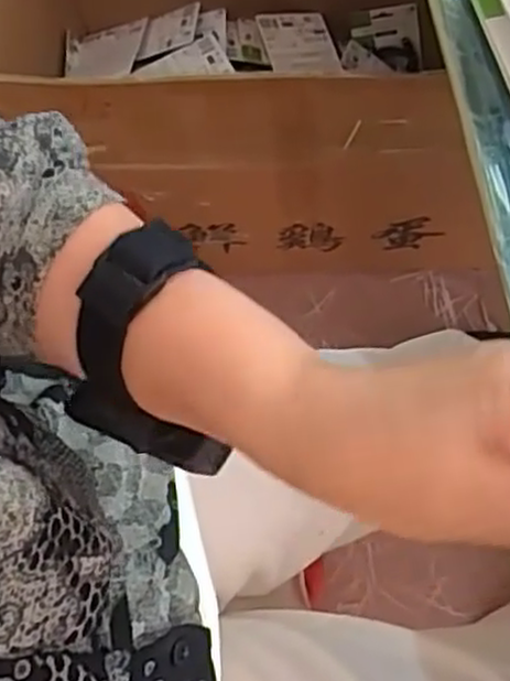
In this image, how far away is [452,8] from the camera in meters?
0.414

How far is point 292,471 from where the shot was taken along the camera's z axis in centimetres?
25.4

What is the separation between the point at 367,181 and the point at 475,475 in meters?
0.691

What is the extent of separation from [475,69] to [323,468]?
264 millimetres

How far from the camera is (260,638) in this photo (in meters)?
0.506

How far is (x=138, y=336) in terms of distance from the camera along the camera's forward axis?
10.83 inches

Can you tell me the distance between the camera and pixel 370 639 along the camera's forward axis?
529mm

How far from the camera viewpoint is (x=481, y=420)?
224 millimetres

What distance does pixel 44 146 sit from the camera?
0.303m

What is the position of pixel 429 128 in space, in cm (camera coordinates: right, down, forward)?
(18.3, -22.3, 76.7)

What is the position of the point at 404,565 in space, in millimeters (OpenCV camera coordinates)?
(204, 294, 1030)

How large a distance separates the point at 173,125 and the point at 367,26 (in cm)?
48.4

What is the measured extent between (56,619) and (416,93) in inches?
23.11

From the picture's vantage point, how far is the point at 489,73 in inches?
15.84

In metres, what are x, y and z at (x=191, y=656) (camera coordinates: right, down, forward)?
(-0.027, 0.148, 0.390)

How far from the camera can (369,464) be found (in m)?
0.239
